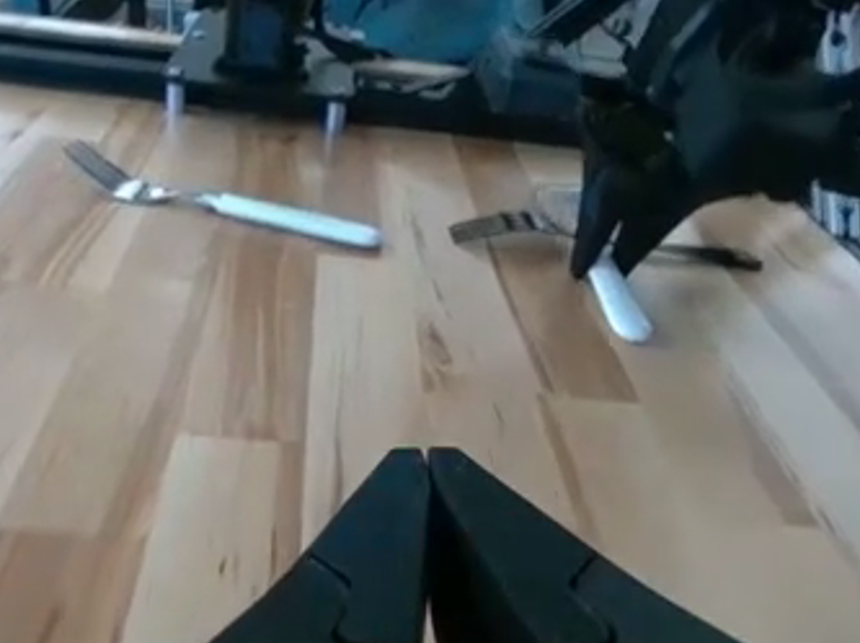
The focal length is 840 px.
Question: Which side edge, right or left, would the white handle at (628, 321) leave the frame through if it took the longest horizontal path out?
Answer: Left.

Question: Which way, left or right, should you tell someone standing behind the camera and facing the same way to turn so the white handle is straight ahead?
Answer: Right.

